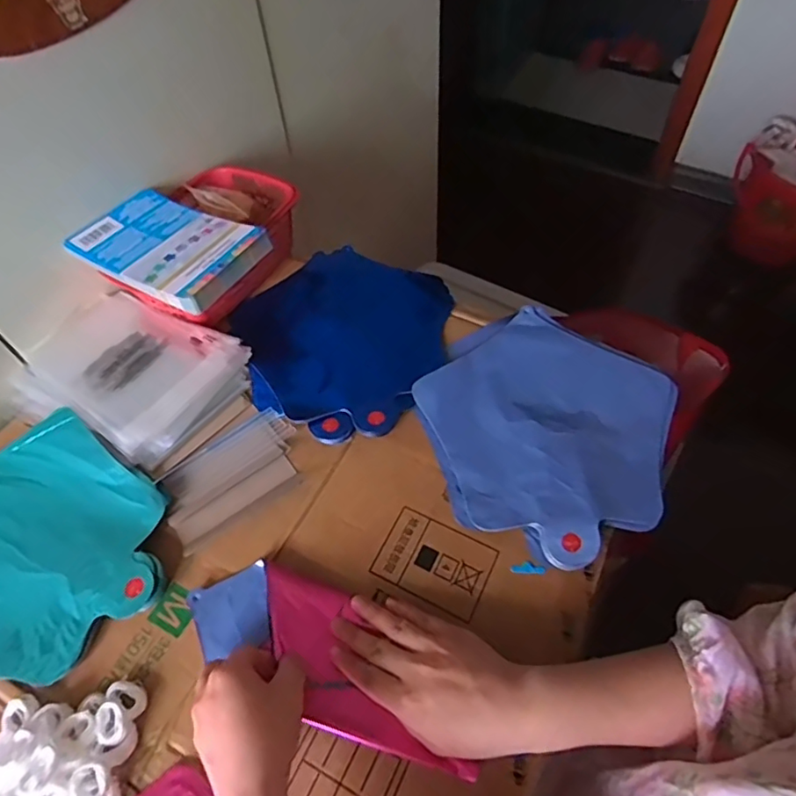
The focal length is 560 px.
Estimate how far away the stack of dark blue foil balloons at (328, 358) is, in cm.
61.1
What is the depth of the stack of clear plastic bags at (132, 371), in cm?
57.5
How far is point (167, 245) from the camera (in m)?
0.557
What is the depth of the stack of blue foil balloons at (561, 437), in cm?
53.0
